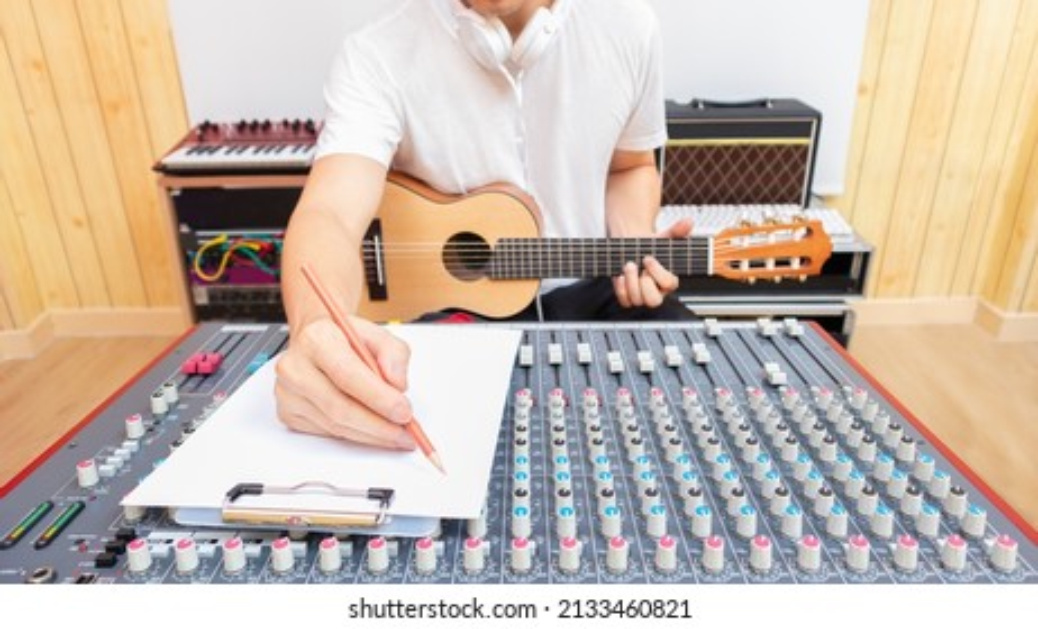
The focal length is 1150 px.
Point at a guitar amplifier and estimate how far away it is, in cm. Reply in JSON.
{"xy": [740, 153], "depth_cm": 187.9}
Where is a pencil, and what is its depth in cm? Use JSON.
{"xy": [367, 360], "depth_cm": 82.7}
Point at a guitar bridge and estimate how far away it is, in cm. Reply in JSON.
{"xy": [374, 261], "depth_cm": 129.3}
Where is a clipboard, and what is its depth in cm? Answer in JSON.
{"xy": [347, 472], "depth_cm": 79.0}
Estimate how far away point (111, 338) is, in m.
2.259
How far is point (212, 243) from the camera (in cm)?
180.5
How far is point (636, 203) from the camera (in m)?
1.411
